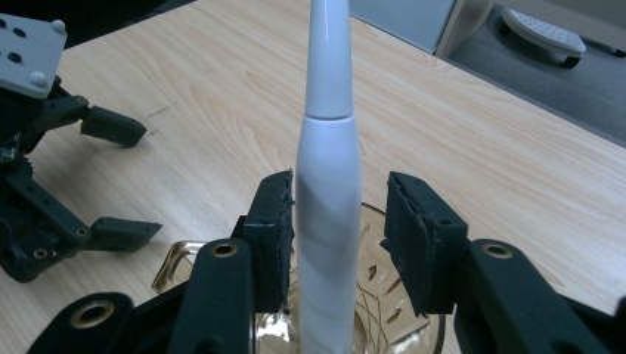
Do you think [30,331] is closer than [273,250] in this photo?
No

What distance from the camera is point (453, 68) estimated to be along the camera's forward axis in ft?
1.19

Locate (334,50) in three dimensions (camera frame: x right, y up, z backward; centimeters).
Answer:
(0.6, 3.4, -8.5)

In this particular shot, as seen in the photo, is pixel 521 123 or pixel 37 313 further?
pixel 521 123

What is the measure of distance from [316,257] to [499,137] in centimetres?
27.1

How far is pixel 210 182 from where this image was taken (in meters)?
0.25

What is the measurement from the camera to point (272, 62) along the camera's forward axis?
1.126ft

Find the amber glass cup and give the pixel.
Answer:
(402, 310)

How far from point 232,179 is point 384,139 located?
13.8 centimetres

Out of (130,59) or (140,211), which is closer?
(140,211)

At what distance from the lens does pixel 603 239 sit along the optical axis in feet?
0.80

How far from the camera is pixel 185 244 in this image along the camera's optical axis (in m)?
0.22

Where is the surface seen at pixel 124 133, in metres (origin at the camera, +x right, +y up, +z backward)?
(-0.146, 0.035, -0.248)

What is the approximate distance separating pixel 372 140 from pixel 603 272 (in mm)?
194

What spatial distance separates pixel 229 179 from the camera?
0.822ft

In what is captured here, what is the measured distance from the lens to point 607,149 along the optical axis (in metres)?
0.30

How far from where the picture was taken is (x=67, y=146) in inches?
10.10

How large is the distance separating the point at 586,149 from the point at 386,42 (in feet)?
0.77
